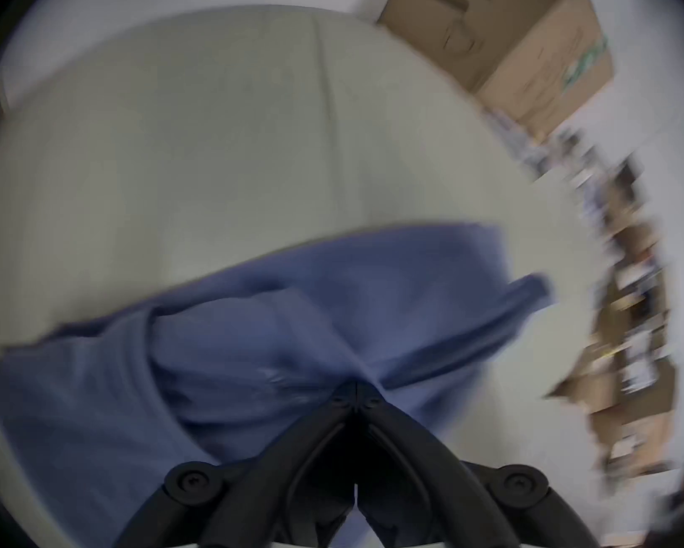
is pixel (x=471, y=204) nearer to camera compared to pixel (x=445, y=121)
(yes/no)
yes
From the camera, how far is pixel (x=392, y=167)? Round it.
20 centimetres
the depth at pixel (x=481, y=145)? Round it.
30 centimetres
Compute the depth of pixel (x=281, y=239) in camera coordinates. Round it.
14 centimetres
